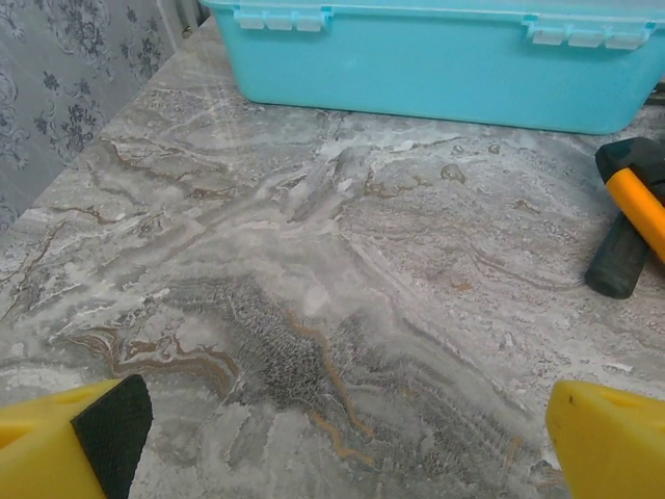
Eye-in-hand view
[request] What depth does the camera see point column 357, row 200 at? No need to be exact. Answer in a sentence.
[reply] The camera is 0.22 metres from point column 357, row 200.
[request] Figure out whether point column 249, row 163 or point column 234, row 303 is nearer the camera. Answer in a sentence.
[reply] The nearer one is point column 234, row 303.
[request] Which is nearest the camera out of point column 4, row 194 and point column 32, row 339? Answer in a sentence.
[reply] Pretty sure it's point column 32, row 339.
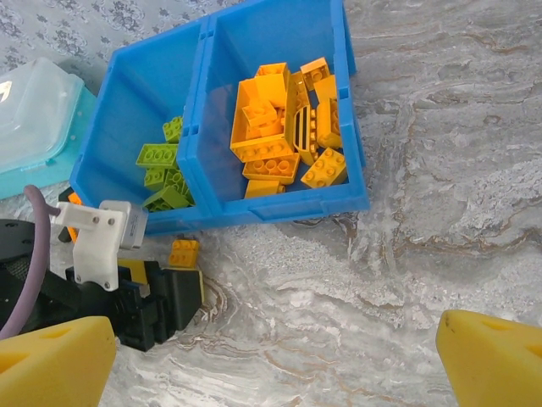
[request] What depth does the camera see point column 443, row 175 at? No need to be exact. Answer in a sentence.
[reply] The camera is 0.32 metres from point column 443, row 175.
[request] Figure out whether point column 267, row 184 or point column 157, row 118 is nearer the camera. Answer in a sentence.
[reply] The nearer one is point column 267, row 184.
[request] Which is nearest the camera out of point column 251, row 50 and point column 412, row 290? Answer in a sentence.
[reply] Pretty sure it's point column 412, row 290.
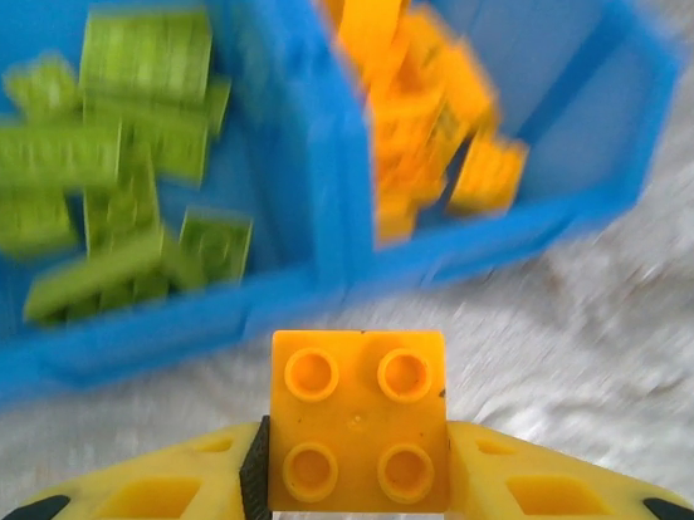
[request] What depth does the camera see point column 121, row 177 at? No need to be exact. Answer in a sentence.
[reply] The camera is 0.23 metres from point column 121, row 177.
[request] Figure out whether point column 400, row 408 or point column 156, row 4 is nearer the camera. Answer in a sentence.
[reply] The nearer one is point column 400, row 408.
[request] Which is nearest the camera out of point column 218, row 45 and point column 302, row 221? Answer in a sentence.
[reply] Pretty sure it's point column 302, row 221.
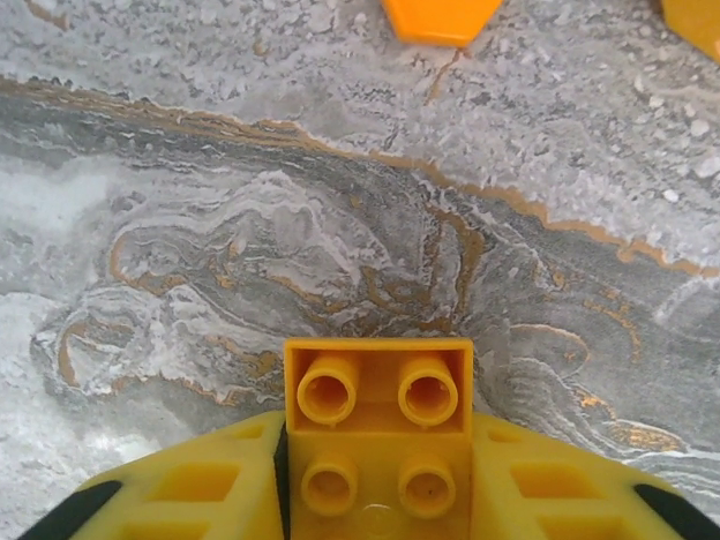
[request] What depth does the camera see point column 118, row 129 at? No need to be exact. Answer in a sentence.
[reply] The camera is 0.09 metres from point column 118, row 129.
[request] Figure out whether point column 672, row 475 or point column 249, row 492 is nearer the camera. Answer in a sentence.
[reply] The nearer one is point column 249, row 492.
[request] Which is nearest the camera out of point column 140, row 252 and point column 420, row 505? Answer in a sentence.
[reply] Pretty sure it's point column 420, row 505.
